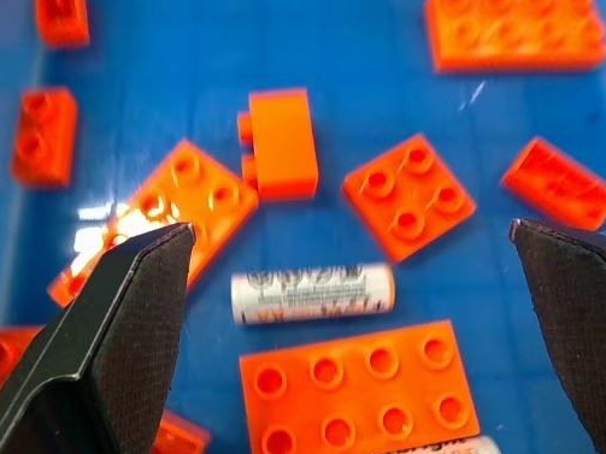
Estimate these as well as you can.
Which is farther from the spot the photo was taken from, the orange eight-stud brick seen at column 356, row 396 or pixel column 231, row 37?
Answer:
Pixel column 231, row 37.
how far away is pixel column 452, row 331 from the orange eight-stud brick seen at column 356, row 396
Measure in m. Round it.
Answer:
~0.03 meters.
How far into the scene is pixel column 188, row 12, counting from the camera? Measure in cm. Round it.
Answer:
~18 centimeters.
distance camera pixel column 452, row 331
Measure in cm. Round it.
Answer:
~14 centimeters.
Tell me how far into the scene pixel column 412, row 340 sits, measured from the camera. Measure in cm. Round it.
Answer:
~13 centimeters.
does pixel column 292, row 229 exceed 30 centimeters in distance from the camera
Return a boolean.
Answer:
False
